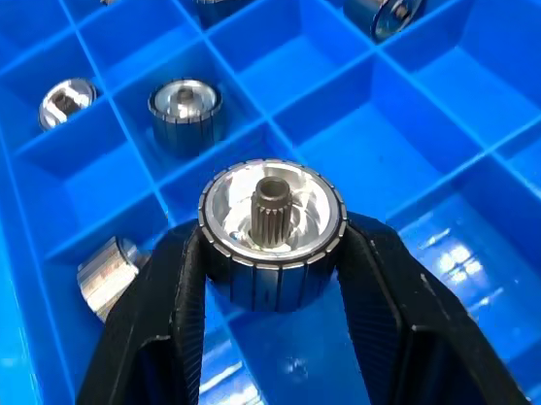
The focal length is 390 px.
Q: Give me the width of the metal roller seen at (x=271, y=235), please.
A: It measures about 33mm.
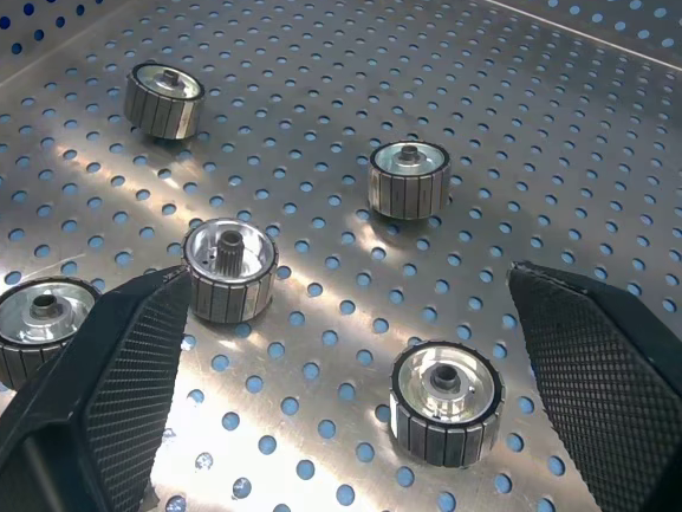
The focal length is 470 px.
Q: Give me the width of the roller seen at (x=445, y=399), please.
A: It measures about 37mm.
